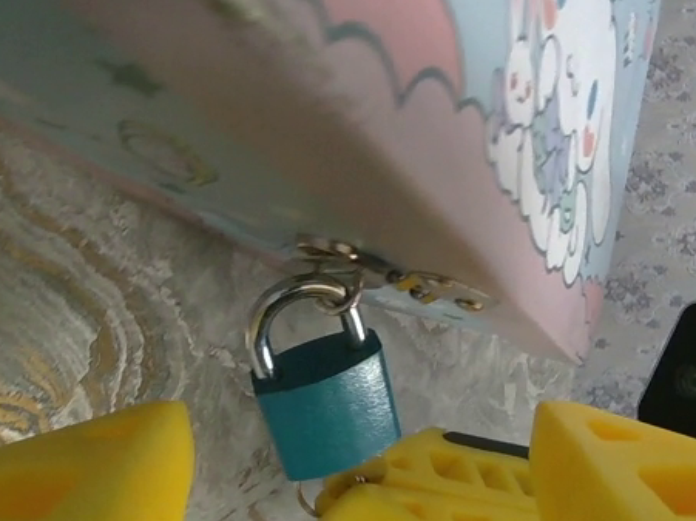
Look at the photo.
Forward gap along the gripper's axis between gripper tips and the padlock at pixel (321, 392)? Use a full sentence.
Depth-wise, along the approach, the padlock at pixel (321, 392) lies in front of the fingers by 0.4 in.

